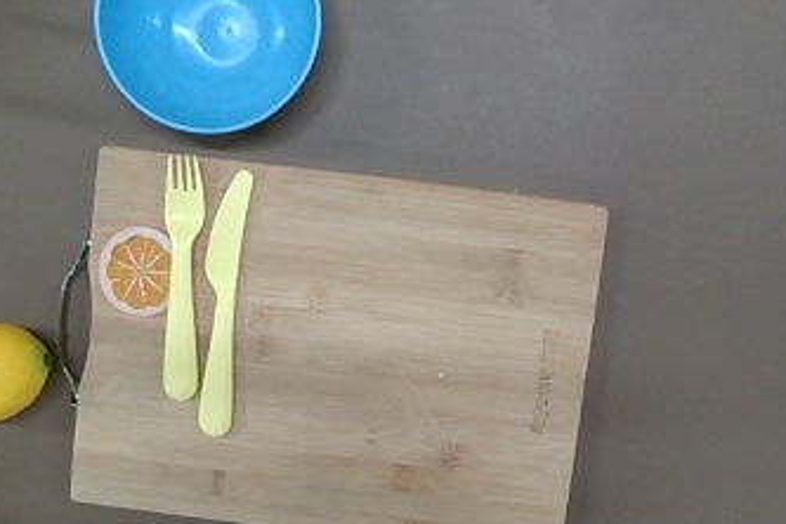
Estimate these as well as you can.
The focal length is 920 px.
(1) If the arm reached for the image centre instead of the orange at 135,256, which way would it be off from the orange at 135,256, right or left?
Solution: right
(2) Tapping the orange at 135,256 on its right edge sends it which way, away from the centre or toward the centre of the image?
Solution: away from the centre
